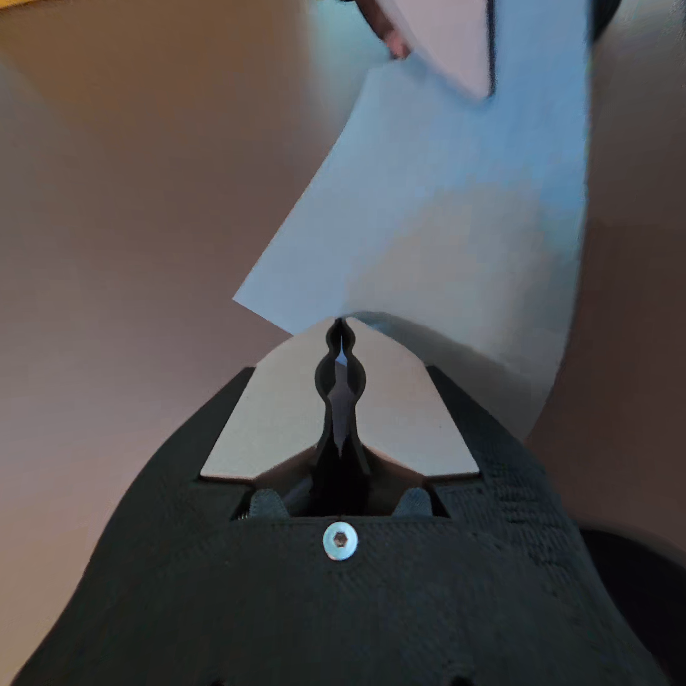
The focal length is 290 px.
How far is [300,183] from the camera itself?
168mm

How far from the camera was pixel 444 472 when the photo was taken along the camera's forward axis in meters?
0.06

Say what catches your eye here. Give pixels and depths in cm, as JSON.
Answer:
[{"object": "paper", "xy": [445, 222], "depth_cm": 14.8}, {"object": "brown table", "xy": [130, 222], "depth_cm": 17.7}]

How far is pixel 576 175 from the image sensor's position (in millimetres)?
140

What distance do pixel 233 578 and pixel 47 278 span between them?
22.4 cm

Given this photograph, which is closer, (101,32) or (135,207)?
(135,207)

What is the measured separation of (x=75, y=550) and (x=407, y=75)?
30.9cm

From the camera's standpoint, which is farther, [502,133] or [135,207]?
[135,207]

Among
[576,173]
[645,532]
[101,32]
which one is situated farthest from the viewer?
[101,32]

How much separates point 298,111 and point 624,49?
18.4cm

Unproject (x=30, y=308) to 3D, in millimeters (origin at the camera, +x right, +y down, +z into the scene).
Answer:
(-188, -21, 173)

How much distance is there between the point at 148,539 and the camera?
0.05 meters

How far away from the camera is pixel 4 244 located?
186mm

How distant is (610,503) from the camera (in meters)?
0.12

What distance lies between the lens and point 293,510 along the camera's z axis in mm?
131

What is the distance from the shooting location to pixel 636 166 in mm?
145

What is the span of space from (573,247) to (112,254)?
0.836 ft

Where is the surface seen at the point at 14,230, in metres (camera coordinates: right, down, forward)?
(-0.214, -0.073, 0.187)
